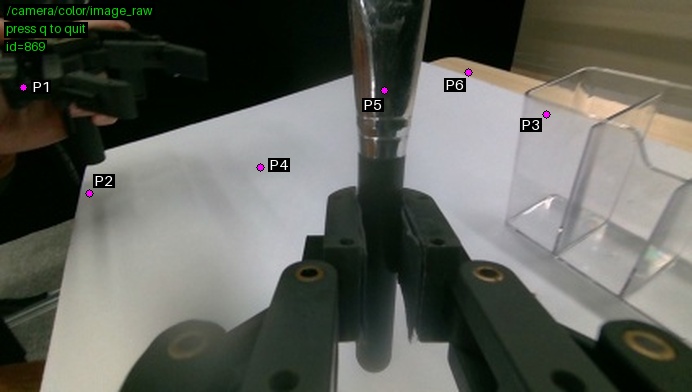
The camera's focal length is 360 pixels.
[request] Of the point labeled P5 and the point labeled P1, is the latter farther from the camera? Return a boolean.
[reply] true
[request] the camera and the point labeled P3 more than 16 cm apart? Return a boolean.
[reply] true
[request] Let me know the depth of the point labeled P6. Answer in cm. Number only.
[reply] 56.2
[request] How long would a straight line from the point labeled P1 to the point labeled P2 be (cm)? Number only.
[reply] 20.5
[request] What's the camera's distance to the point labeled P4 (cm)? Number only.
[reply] 37.7
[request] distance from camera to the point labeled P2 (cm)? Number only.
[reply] 38.5
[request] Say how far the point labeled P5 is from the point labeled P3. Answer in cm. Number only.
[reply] 16.5
